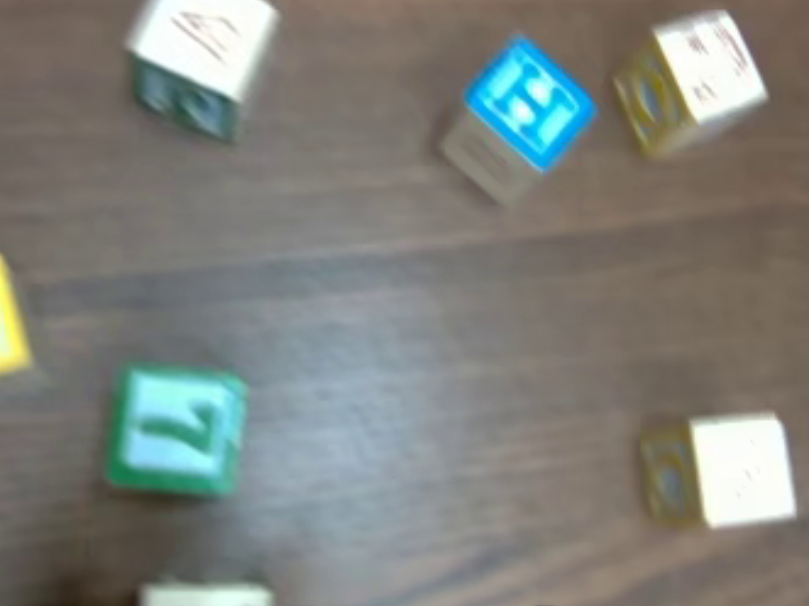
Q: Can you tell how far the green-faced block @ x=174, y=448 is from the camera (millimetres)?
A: 191 millimetres.
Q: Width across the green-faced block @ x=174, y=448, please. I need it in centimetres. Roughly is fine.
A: 3 centimetres.
